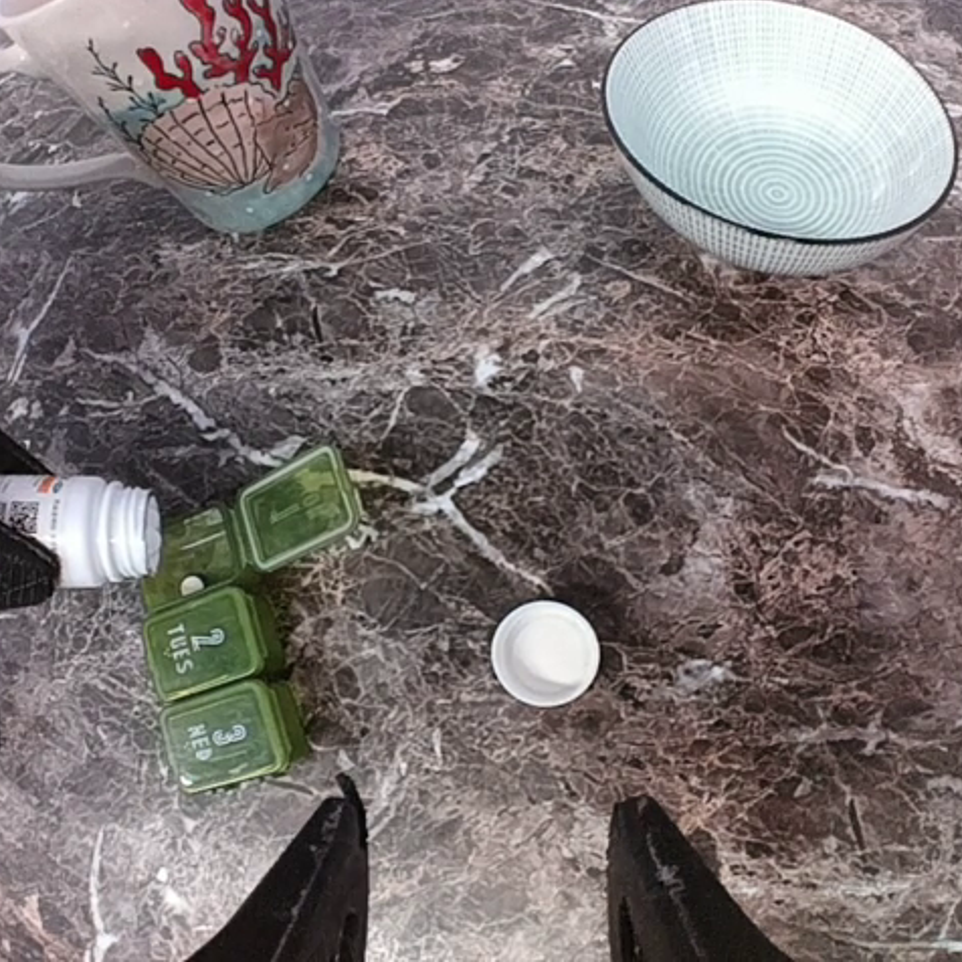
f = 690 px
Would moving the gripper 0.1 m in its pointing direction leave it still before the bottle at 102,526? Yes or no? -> No.
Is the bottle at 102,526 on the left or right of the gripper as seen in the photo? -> left
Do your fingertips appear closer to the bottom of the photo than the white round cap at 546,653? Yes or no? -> Yes.
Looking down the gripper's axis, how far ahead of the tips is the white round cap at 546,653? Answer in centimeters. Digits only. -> 9
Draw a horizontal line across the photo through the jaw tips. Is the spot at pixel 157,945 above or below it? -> Below.
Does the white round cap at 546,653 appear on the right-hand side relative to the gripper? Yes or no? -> Yes.
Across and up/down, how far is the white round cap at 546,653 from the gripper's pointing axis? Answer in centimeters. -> 2 right / 4 down
